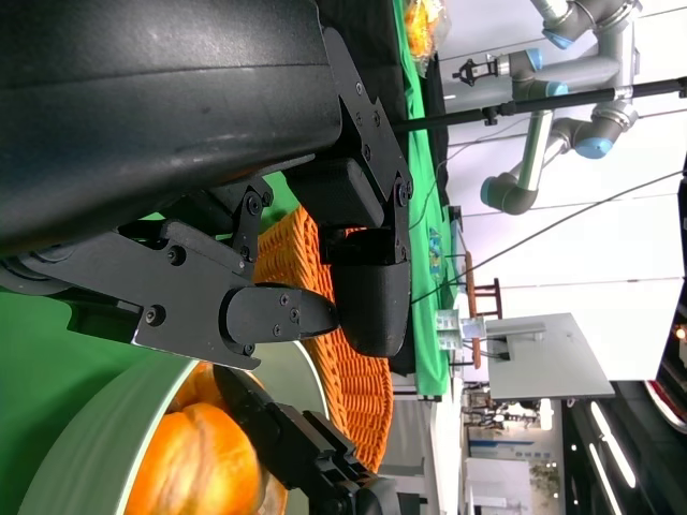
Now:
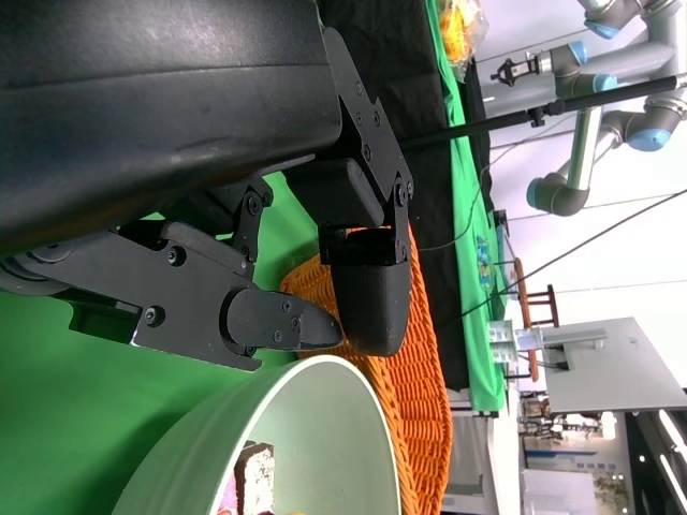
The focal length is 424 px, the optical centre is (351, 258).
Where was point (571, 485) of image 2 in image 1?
[509, 472]
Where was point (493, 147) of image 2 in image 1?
[451, 144]
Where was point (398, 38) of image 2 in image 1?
[363, 27]
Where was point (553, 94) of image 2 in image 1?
[509, 97]
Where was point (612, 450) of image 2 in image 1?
[548, 439]
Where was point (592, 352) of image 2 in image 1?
[531, 344]
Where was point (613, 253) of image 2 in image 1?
[557, 253]
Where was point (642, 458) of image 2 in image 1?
[574, 447]
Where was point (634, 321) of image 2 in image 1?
[571, 316]
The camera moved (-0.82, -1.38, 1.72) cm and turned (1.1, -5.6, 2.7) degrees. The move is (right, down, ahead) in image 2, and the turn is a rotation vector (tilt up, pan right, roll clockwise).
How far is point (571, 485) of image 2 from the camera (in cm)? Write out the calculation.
Same point in image 1: (509, 472)
Lens distortion: small
Corrected for the turn = (509, 472) rotated by (-1.1, 5.6, -2.7) degrees = (571, 483)
Parallax in y = 483 - 485 = -2 px, too small to triangulate
Depth ≈ 442.9 cm
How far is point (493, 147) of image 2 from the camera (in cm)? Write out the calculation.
Same point in image 1: (451, 144)
Lens distortion: small
Corrected for the turn = (451, 144) rotated by (-1.1, 5.6, -2.7) degrees = (490, 144)
Parallax in x = 490 - 493 = -3 px, too small to triangulate
Depth ≈ 178.8 cm
